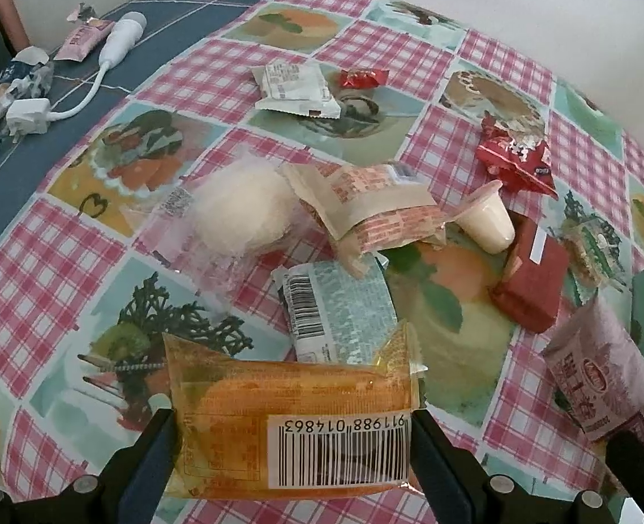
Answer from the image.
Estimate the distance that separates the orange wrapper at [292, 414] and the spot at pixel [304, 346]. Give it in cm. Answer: 6.1
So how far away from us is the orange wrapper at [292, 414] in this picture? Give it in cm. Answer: 9.4
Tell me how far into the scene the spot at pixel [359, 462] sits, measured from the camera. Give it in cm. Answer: 9.2
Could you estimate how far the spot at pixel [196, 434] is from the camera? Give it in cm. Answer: 9.2
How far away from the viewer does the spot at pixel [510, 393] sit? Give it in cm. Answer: 17.9
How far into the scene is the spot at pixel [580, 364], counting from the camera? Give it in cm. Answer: 13.0
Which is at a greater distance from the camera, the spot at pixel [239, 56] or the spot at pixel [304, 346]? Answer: spot at pixel [239, 56]
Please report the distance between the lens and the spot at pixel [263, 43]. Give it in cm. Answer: 32.3
